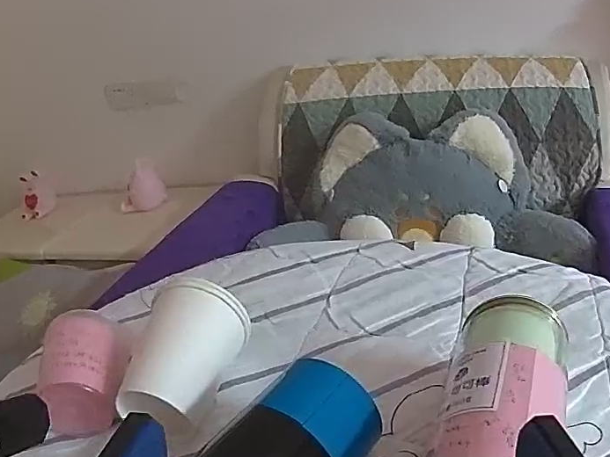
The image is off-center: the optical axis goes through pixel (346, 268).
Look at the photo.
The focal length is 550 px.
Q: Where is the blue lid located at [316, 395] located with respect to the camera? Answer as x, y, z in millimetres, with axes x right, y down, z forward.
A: (-11, 55, 263)
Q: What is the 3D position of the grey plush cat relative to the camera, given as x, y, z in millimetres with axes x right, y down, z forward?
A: (210, -169, 922)
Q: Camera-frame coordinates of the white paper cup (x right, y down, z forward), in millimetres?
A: (-88, 29, 336)
